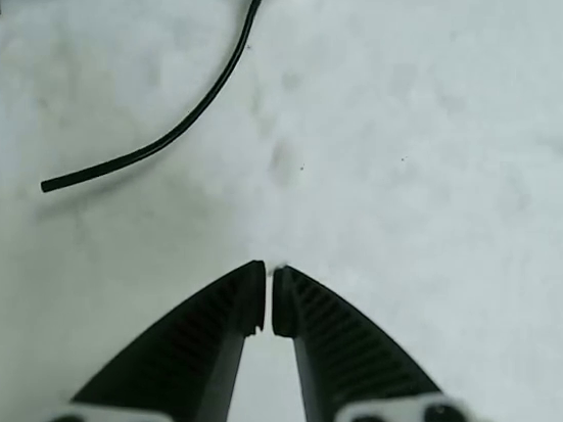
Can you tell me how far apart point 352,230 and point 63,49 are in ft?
0.489

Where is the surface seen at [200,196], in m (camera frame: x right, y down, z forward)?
(-0.034, -0.006, 0.198)

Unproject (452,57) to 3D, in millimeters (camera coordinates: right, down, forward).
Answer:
(74, -67, 198)

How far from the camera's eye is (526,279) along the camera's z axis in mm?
187

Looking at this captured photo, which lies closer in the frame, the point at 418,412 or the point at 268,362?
the point at 418,412

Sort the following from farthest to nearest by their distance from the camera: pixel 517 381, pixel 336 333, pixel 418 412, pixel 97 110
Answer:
pixel 97 110, pixel 517 381, pixel 336 333, pixel 418 412

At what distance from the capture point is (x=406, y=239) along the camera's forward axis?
19.1 cm

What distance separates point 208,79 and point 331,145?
0.061m

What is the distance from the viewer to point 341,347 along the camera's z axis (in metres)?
0.098

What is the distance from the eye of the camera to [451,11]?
0.658ft

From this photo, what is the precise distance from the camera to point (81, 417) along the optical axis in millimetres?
76

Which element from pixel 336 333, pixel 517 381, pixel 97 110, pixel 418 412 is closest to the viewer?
pixel 418 412

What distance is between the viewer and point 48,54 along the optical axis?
207 millimetres

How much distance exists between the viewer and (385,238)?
0.192 m

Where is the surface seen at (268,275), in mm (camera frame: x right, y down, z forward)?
(-6, 27, 193)

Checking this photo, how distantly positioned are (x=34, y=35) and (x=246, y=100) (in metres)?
0.099

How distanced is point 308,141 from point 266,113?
0.86 inches

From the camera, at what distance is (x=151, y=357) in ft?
0.314

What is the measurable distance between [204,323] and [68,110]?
140 mm

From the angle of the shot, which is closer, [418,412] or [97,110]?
[418,412]

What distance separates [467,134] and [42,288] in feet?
0.625

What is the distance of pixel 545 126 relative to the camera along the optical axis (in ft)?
0.635
